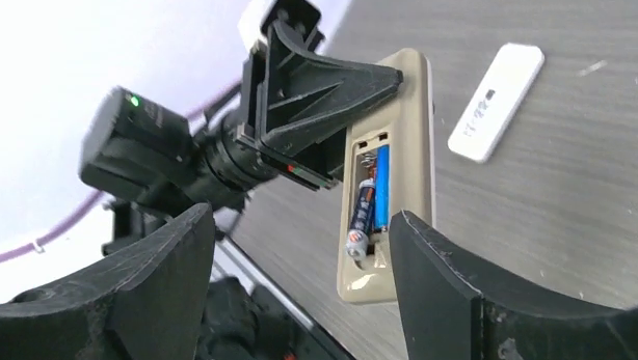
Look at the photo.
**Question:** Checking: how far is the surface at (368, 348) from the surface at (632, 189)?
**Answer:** 29.6 centimeters.

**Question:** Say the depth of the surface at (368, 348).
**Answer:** 49.5 centimeters.

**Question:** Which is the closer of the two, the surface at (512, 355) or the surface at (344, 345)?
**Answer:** The surface at (512, 355).

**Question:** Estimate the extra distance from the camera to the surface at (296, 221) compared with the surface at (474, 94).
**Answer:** 15.9 centimeters.

